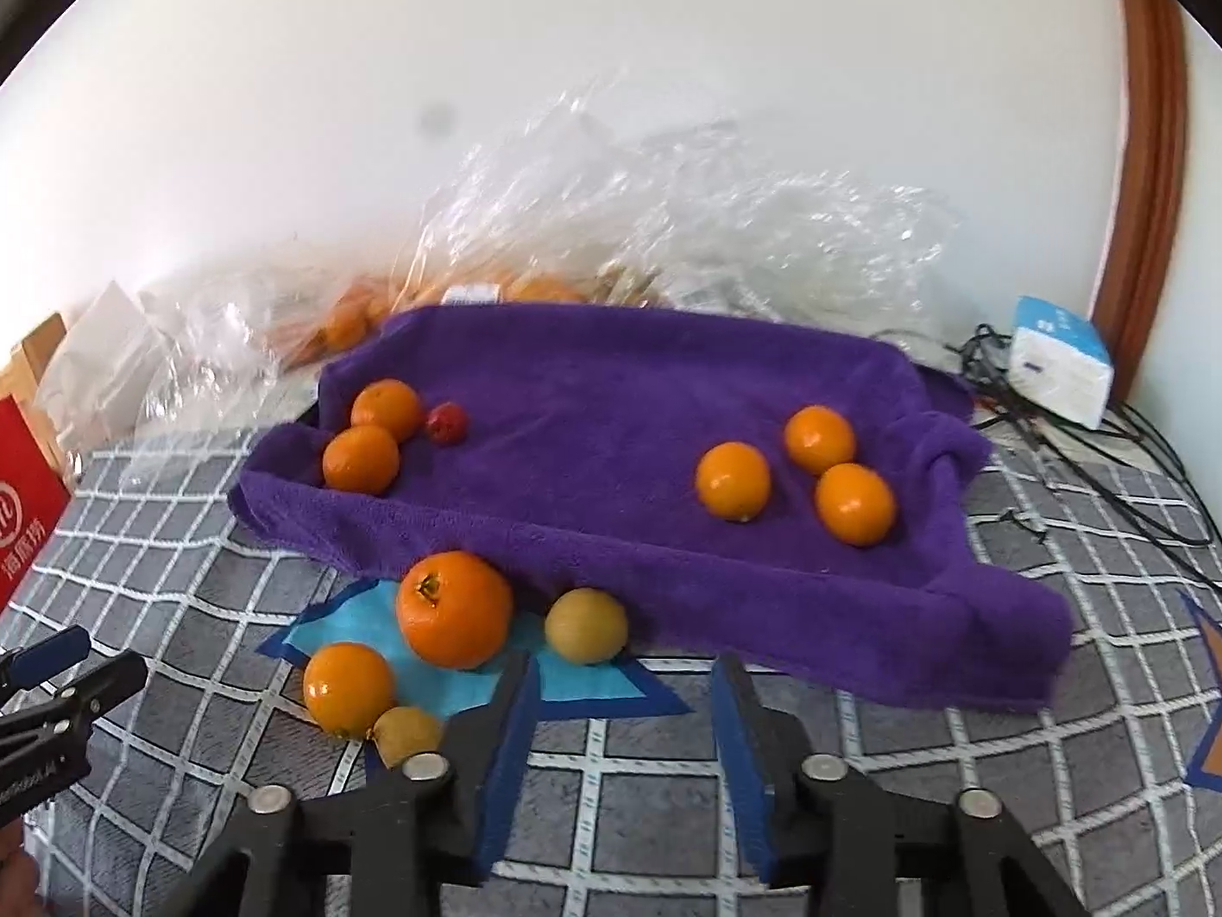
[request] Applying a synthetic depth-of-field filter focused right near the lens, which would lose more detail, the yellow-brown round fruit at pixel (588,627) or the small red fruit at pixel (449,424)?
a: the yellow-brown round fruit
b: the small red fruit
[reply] b: the small red fruit
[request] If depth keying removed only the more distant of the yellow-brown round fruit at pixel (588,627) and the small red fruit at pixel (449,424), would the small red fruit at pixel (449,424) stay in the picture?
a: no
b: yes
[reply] a: no
